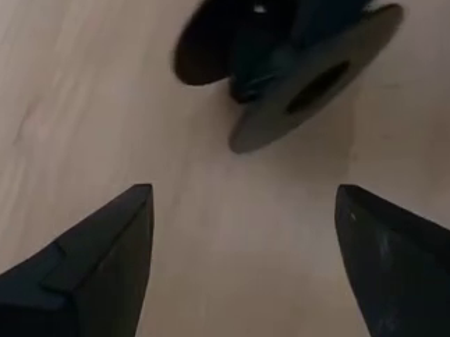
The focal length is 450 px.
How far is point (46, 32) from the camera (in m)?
0.193
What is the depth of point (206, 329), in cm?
15.1
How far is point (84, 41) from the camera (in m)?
0.191
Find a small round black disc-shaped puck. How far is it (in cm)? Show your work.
Position in the image: (335, 60)
Endpoints: (236, 152), (394, 5)
Size in pixels = sqrt((394 - 236)^2 + (152 - 5)^2) = 216 px
True size ≈ 7.1 cm
Depth = focal length * true size / size in pixels = 450 * 7.1 / 216 = 14.8 cm
